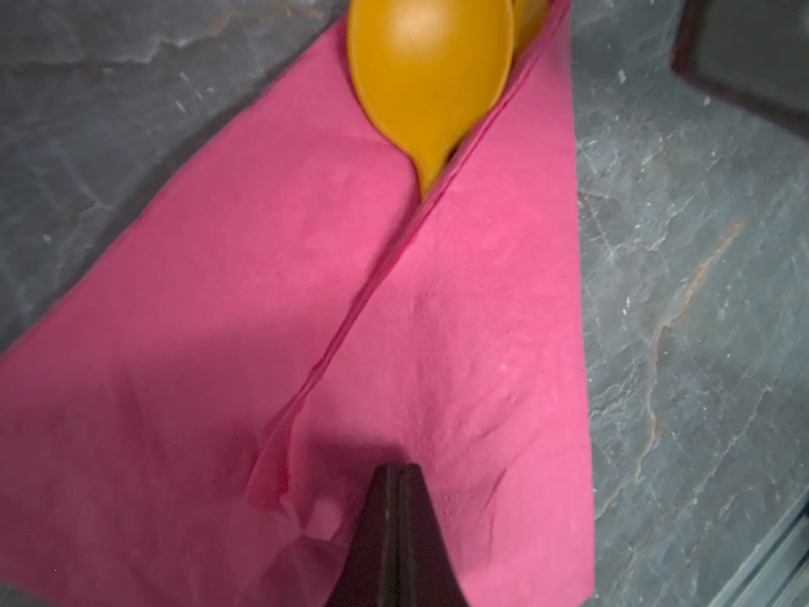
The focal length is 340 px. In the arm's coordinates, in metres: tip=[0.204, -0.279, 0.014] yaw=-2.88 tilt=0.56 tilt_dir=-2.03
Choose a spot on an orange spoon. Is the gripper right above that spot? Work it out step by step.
Orange spoon: at (429, 75)
Going straight down, the gripper lands at: (393, 488)
Offset right in the picture ≈ 0.007 m
Offset up in the picture ≈ 0.102 m
Picture right, in the arm's axes = (cos(yaw), sin(yaw)) = (cos(-2.88), sin(-2.88)) = (-0.966, -0.259)
Picture up, in the arm's axes = (-sin(yaw), cos(yaw)) = (0.259, -0.966)
Move = offset right × picture right + offset up × picture up = 0.007 × (-0.966, -0.259) + 0.102 × (0.259, -0.966) = (0.020, -0.100) m
Goal = tip + move = (0.204, -0.279) + (0.020, -0.100) = (0.224, -0.379) m
Distance to move = √(0.020² + (-0.100)²) = 0.102 m
Lined up (within 0.02 m)? 0.102 ≥ 0.02, so no
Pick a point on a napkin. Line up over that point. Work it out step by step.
Napkin: at (218, 313)
Going straight down, the gripper lands at: (393, 488)
Offset right in the picture ≈ -0.042 m
Offset up in the picture ≈ 0.048 m
Picture right, in the arm's axes = (cos(yaw), sin(yaw)) = (cos(-2.88), sin(-2.88)) = (-0.966, -0.259)
Picture up, in the arm's axes = (-sin(yaw), cos(yaw)) = (0.259, -0.966)
Move = offset right × picture right + offset up × picture up = -0.042 × (-0.966, -0.259) + 0.048 × (0.259, -0.966) = (0.053, -0.035) m
Goal = tip + move = (0.204, -0.279) + (0.053, -0.035) = (0.257, -0.314) m
Distance to move = √(0.053² + (-0.035)²) = 0.064 m
Lined up to begin with (within 0.02 m)? 0.064 ≥ 0.02, so no
